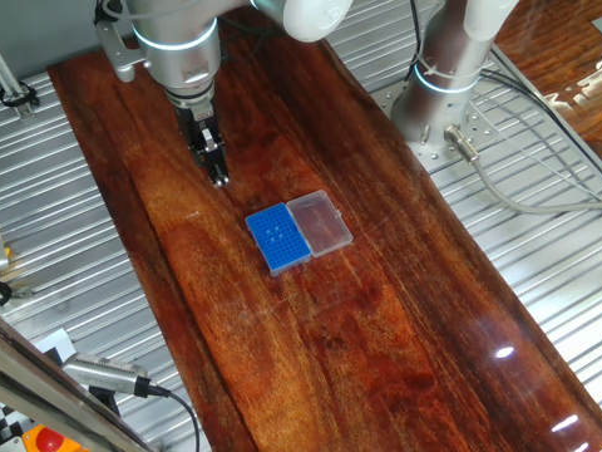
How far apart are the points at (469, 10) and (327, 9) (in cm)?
37.1
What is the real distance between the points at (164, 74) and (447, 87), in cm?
56.6
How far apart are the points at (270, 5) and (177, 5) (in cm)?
10.0
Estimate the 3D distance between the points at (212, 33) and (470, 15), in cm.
43.3
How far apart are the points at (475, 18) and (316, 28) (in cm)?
38.9
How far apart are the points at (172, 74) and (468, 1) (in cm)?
47.7
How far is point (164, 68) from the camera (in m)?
0.711
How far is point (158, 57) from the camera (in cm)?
70.1
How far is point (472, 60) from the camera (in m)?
1.013
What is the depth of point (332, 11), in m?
0.640
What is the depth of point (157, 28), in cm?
65.1
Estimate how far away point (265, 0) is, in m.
0.635
